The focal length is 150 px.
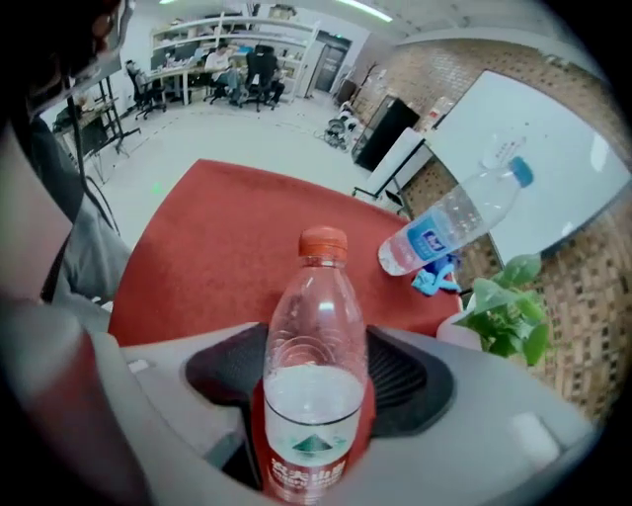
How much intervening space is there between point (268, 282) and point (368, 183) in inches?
78.92

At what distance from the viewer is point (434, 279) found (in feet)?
0.827

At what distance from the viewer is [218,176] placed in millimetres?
195

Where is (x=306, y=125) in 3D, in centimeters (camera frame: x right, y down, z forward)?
(-18.4, -218.2, 211.0)

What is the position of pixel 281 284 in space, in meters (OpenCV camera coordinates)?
(-0.041, 0.038, 0.169)

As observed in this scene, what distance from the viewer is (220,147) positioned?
130.6 centimetres

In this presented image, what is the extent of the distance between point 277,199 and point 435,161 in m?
1.820

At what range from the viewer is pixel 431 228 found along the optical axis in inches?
5.91

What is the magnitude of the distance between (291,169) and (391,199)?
1.164m

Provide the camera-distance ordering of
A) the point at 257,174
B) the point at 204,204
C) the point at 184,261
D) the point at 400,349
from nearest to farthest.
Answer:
the point at 400,349
the point at 184,261
the point at 204,204
the point at 257,174

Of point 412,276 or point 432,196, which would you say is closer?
point 412,276

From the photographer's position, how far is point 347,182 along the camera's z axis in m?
1.729

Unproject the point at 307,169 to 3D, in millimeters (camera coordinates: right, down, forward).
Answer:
(-111, -944, 1584)

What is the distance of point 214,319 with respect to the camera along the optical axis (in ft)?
0.424

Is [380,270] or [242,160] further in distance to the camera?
[242,160]

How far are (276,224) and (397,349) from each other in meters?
0.187

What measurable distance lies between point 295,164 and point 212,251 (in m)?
1.719

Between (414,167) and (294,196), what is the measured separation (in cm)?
175.6

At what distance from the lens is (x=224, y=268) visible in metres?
0.154

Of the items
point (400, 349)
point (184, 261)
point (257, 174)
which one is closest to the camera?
point (400, 349)

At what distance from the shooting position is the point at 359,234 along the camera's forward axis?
0.240 meters

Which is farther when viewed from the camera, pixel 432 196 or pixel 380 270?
pixel 432 196

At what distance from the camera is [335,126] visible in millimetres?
2073
